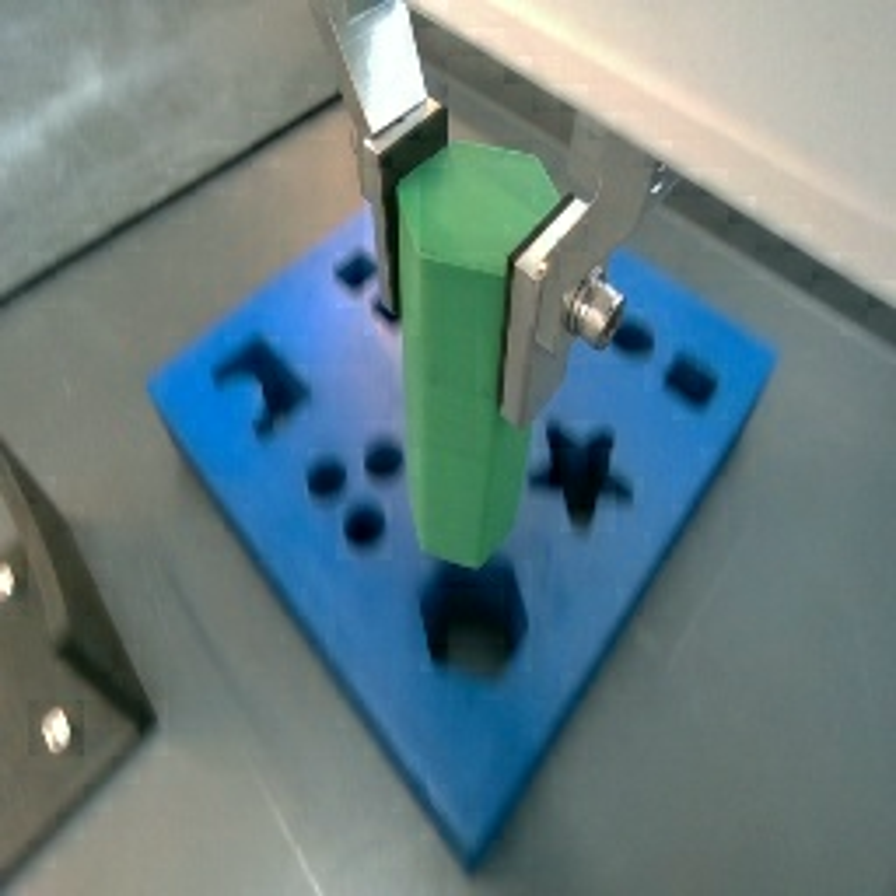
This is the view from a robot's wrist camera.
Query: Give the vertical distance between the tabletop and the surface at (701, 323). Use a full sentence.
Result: Relative to the tabletop, the height of the surface at (701, 323) is 0.050 meters.
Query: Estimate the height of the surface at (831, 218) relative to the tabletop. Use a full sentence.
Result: Relative to the tabletop, the height of the surface at (831, 218) is 0.210 meters.
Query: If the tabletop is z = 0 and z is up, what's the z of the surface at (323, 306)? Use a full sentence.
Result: Relative to the tabletop, the height of the surface at (323, 306) is 0.050 meters.
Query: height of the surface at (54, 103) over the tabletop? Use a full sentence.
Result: Relative to the tabletop, the height of the surface at (54, 103) is 0.059 meters.
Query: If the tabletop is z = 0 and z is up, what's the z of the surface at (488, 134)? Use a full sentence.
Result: Relative to the tabletop, the height of the surface at (488, 134) is 0.000 meters.
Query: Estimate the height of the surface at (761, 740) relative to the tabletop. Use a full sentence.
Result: The surface at (761, 740) is 0.000 meters above the tabletop.
